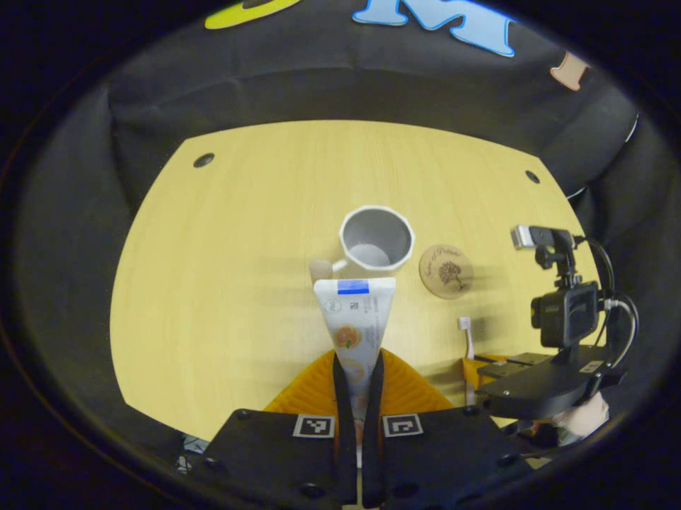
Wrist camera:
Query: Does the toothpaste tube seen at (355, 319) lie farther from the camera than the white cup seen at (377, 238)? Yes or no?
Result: No
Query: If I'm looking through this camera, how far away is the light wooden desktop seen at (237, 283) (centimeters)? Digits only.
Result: 31.6
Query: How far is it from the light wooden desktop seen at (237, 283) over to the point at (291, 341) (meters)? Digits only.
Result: 0.129
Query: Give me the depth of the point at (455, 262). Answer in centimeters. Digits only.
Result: 33.2
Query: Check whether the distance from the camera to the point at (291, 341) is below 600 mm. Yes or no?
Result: Yes
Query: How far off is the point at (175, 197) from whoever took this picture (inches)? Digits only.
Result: 15.8
